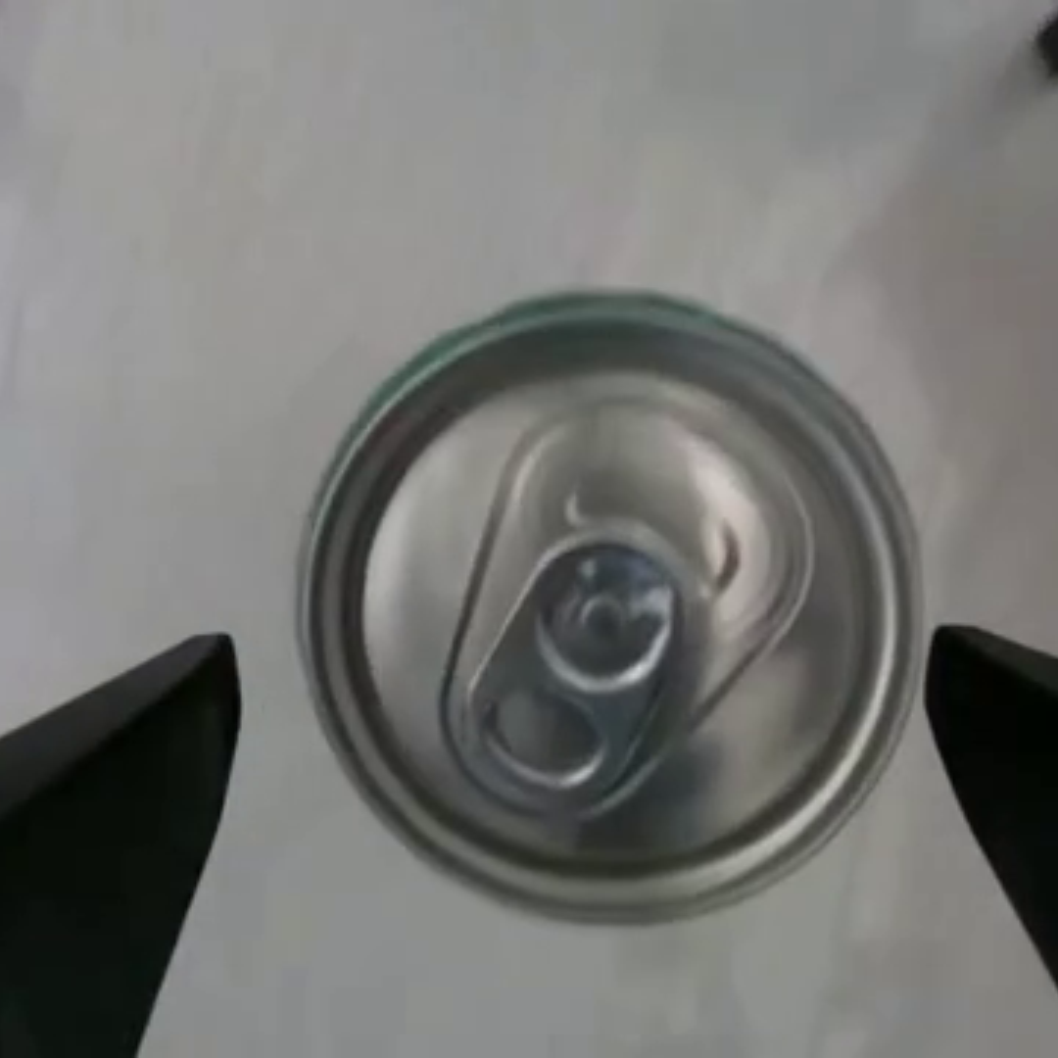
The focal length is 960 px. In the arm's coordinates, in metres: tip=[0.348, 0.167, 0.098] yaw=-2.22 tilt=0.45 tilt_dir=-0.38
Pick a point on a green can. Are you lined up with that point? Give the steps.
Green can: at (609, 601)
Spot straight below the gripper: (598, 644)
Error right in the picture ≈ 0.002 m
Error up in the picture ≈ 0.009 m
Picture right, in the arm's axes = (cos(yaw), sin(yaw)) = (cos(-2.22), sin(-2.22)) = (-0.605, -0.797)
Picture up, in the arm's axes = (-sin(yaw), cos(yaw)) = (0.797, -0.605)
Move = error right * picture right + error up * picture up = 0.002 * (-0.605, -0.797) + 0.009 * (0.797, -0.605) = (0.006, -0.007) m
New position = tip + move = (0.348, 0.167) + (0.006, -0.007) = (0.354, 0.160) m
Distance to move = sqrt(0.006^2 + (-0.007)^2) = 0.009 m
Lined up (within 0.02 m)? 0.009 < 0.02, so yes
